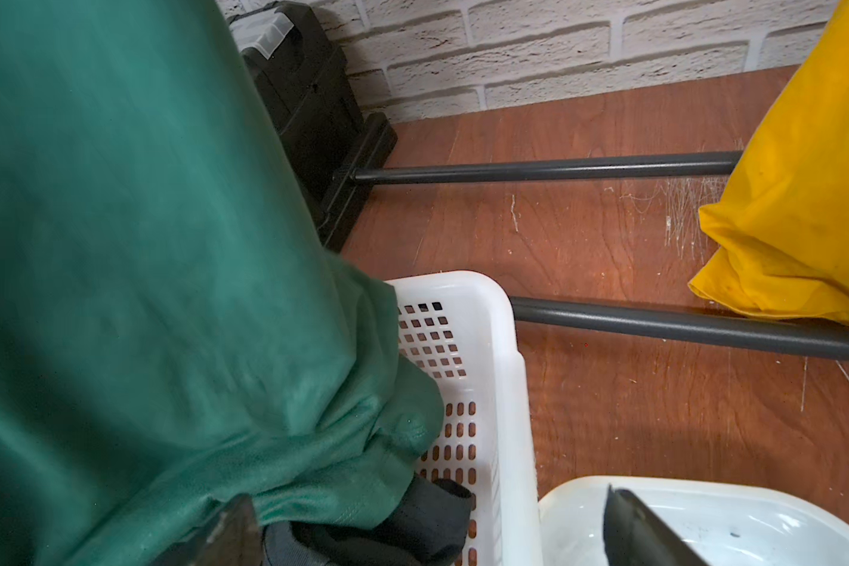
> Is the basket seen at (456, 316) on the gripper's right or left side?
right
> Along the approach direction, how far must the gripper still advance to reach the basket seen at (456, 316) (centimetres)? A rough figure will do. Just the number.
18
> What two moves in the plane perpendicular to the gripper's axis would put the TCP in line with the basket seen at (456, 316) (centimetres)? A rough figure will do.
right 1; down 5
